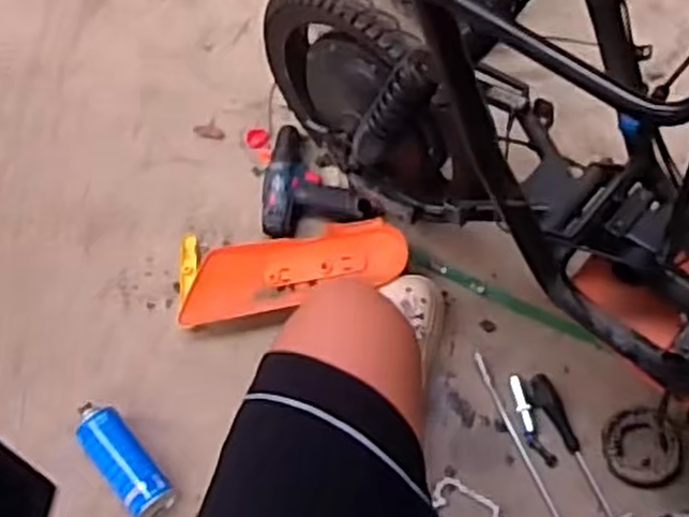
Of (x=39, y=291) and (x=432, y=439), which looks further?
(x=39, y=291)

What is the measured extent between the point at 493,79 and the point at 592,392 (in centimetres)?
48.2

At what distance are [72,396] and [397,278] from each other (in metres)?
0.519

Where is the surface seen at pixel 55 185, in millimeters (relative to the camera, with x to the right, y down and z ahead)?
(-486, -123, 1404)

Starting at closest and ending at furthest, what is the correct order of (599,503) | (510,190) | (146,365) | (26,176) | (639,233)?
(510,190) → (639,233) → (599,503) → (146,365) → (26,176)

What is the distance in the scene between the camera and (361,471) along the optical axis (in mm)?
599

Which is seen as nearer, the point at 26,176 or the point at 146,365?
the point at 146,365

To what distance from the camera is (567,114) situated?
4.368 feet

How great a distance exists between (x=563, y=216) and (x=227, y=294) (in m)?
0.548

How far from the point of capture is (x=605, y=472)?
1136mm

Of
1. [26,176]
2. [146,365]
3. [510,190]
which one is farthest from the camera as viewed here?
[26,176]

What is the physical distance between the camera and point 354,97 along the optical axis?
1.114m

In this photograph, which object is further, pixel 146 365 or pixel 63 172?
pixel 63 172

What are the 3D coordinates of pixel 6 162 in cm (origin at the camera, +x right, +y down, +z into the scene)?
(-57.3, -16.3, 142.6)

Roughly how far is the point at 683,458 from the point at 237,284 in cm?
70.7

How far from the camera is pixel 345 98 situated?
1136 mm

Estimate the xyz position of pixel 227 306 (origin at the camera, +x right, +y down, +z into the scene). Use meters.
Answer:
(-0.179, 0.074, 1.267)

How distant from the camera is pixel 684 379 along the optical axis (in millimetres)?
919

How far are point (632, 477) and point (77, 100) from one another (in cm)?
112.3

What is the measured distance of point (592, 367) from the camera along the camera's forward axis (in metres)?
1.213

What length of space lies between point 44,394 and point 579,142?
3.061ft

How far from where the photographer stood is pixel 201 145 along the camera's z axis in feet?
4.683

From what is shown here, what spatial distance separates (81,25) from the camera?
5.098 feet
